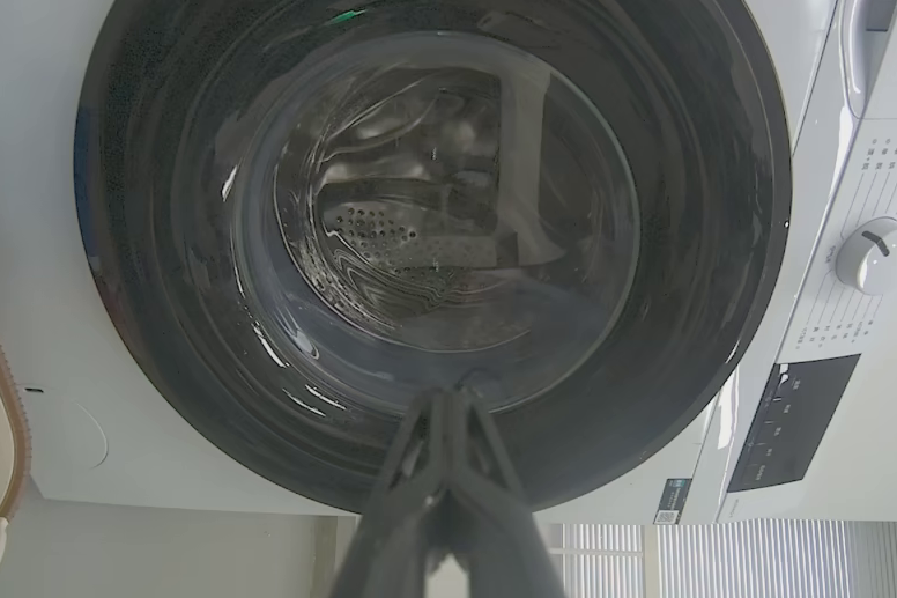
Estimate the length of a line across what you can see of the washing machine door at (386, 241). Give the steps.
Actual span ≈ 49.6 cm
Edges: (84, 241), (785, 241)
Span in the image = 785 − 84 = 701 px
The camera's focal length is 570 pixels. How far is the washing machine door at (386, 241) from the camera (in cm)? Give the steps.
Depth = focal length × actual span ÷ span in the image = 570 × 49.6 ÷ 701 = 40.3 cm
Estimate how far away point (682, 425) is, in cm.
46.3
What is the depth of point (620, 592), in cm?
180.1
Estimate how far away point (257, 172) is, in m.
0.43
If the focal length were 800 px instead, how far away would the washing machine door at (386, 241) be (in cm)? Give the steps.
Depth = focal length × actual span ÷ span in the image = 800 × 49.6 ÷ 701 = 56.6 cm
